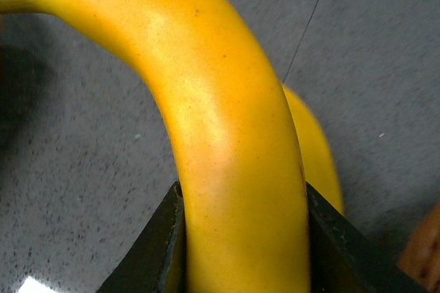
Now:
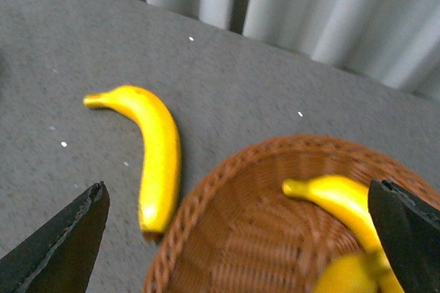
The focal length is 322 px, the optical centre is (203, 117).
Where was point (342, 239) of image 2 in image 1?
out of view
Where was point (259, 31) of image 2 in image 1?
out of view
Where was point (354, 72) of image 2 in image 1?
out of view
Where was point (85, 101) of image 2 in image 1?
hidden
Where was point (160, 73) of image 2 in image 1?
[267, 43]
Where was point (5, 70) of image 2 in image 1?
[62, 54]
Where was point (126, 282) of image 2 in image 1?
out of view
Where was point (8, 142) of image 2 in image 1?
[85, 161]
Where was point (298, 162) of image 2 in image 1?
out of view
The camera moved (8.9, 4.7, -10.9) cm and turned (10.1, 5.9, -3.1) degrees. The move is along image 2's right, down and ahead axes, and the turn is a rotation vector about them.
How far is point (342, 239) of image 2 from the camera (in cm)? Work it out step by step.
In image 1: out of view, so can't triangulate
Depth: about 29.6 cm
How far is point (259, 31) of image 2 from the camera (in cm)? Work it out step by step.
In image 1: out of view, so can't triangulate
Depth: about 49.7 cm
